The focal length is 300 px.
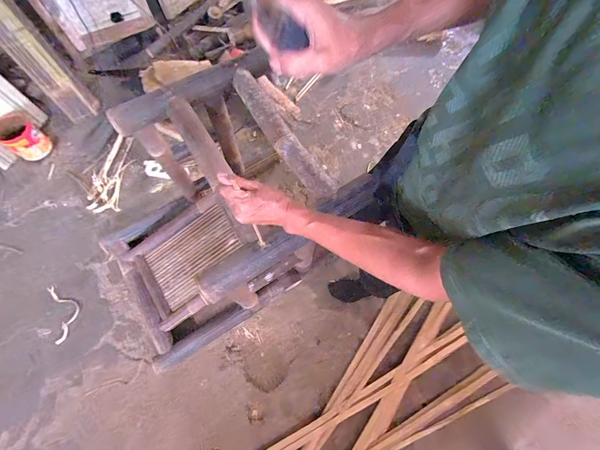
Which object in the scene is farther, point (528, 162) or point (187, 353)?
point (187, 353)

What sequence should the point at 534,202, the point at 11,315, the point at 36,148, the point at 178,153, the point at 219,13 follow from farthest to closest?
the point at 219,13
the point at 36,148
the point at 11,315
the point at 178,153
the point at 534,202

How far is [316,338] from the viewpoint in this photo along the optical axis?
120.9cm

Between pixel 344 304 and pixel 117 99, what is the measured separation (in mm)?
1468

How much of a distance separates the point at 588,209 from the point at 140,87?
1.68m

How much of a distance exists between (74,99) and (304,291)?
1391mm

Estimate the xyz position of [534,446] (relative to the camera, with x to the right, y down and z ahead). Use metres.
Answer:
(0.795, 0.749, 1.030)

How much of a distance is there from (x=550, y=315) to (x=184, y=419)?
1241 millimetres

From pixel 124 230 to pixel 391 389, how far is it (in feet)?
3.99

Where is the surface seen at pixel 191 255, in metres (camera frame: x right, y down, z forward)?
(-0.430, 0.119, 1.203)

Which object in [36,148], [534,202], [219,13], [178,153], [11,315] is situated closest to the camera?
[534,202]

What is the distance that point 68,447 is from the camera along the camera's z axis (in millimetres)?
1056

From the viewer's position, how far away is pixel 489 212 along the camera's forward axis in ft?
0.85

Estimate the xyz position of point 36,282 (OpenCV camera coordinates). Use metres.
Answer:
(-1.067, 0.231, 1.232)

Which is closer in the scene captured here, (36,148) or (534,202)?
(534,202)

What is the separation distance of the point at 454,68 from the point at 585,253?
1.88 meters

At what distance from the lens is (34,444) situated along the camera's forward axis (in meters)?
1.05

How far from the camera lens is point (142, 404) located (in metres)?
1.10

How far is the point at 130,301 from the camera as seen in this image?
1233mm

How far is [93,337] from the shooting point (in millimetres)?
1177

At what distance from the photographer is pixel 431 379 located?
1.12 meters

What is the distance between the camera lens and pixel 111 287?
4.122 feet

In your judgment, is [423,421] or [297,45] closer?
[297,45]
